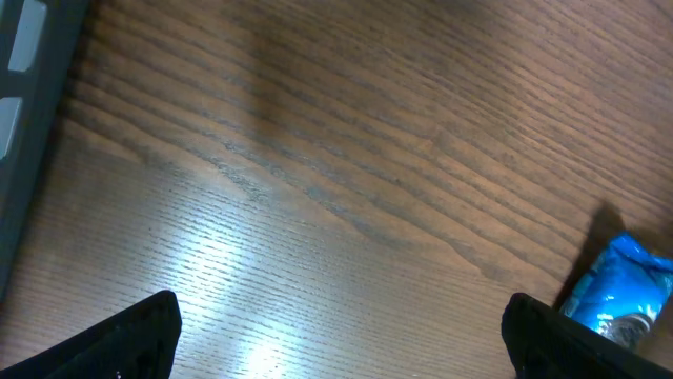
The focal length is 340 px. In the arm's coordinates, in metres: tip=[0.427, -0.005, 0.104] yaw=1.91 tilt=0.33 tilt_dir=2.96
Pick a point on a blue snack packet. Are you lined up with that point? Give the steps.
Blue snack packet: at (620, 295)
Spot straight below the gripper: (306, 214)
Gap right in the picture ≈ 0.201 m
Gap up in the picture ≈ -0.054 m
Picture right, in the arm's axes = (cos(yaw), sin(yaw)) = (cos(1.91), sin(1.91)) = (-0.333, 0.943)
Picture up, in the arm's axes = (-sin(yaw), cos(yaw)) = (-0.943, -0.333)
Move = gap right × picture right + gap up × picture up = 0.201 × (-0.333, 0.943) + (-0.054) × (-0.943, -0.333) = (-0.016, 0.208) m
Goal = tip + move = (0.427, -0.005) + (-0.016, 0.208) = (0.411, 0.203) m
Distance to move = √((-0.016)² + 0.208²) = 0.209 m
Lined up (within 0.02 m)? 0.209 ≥ 0.02, so no
